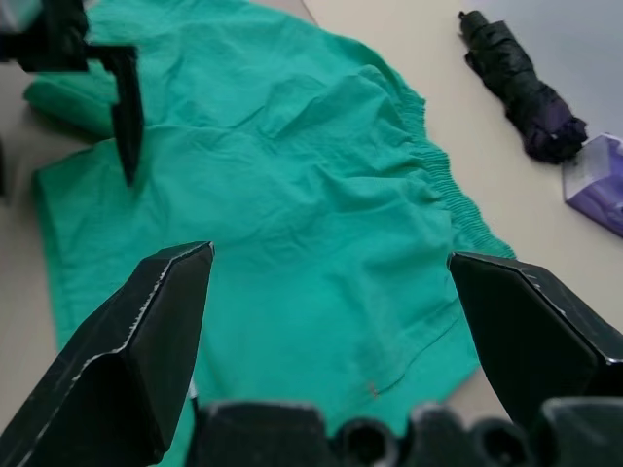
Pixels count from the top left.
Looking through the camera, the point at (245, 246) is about 25.5 cm away.
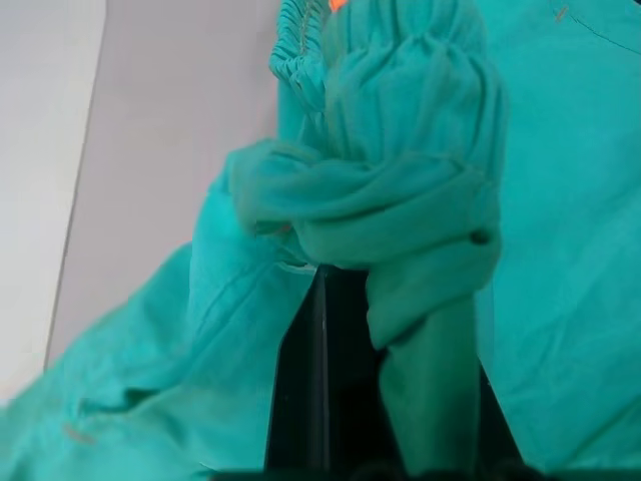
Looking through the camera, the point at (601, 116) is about 20.4 cm away.
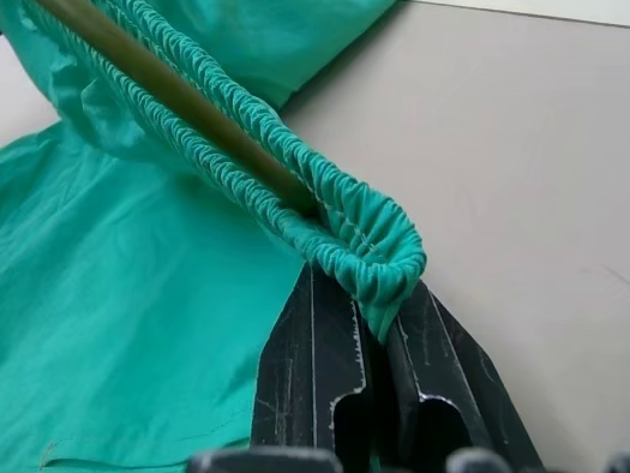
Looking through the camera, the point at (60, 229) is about 25.5 cm away.
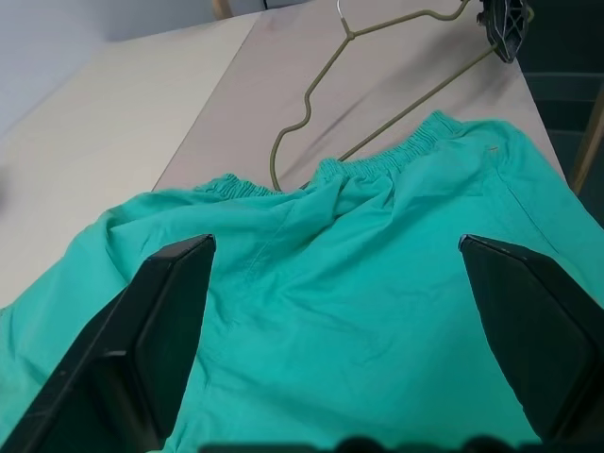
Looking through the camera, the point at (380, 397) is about 19.9 cm away.
